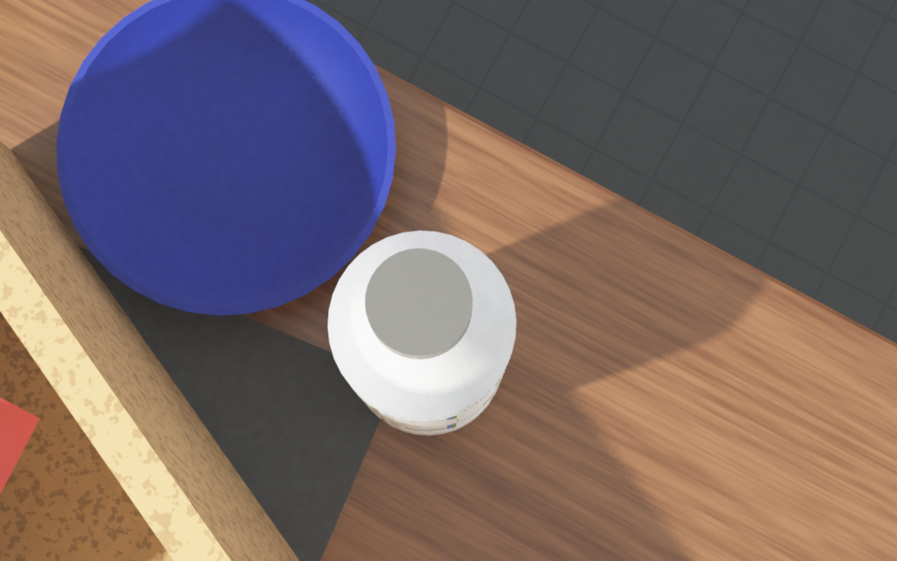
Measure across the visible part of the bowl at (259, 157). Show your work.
True size ≈ 12.8 cm
Edges: (57, 157), (394, 157)
Apparent size = 394 − 57 = 337 px
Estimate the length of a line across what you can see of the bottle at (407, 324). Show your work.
True size ≈ 5.8 cm
Edges: (334, 293), (506, 367)
Apparent size = √((506 − 334)² + (367 − 293)²) = 187 px
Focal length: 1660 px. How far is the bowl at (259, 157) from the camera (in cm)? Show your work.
Depth = focal length × true size ÷ apparent size = 1660 × 12.8 ÷ 337 = 63.1 cm
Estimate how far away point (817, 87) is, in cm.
140.5
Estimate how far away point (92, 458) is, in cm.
63.6
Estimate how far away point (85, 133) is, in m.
0.636
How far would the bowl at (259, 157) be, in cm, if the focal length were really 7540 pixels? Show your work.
Depth = focal length × true size ÷ apparent size = 7540 × 12.8 ÷ 337 = 286.4 cm
